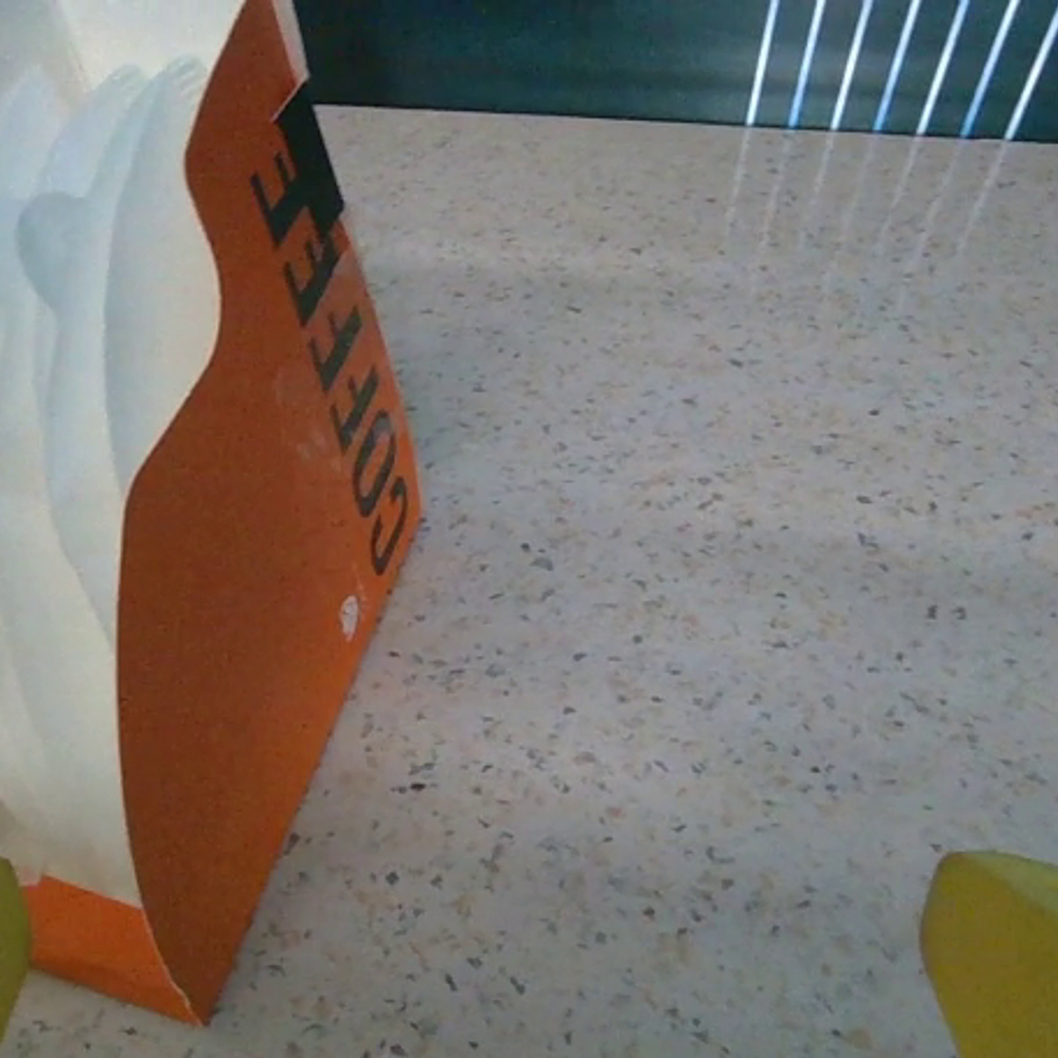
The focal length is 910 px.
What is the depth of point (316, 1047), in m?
0.157
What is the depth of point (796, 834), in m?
0.181
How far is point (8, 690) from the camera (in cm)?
14.1
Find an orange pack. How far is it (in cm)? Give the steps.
Pixel: (258, 581)
Endpoints: (161, 1013), (331, 164)
Apparent size = sqrt((331 - 161)^2 + (1013 - 164)^2) = 866 px
Actual size ≈ 15.6 cm
Distance from the camera = focal length * actual size / apparent size = 910 * 15.6 / 866 = 16.4 cm
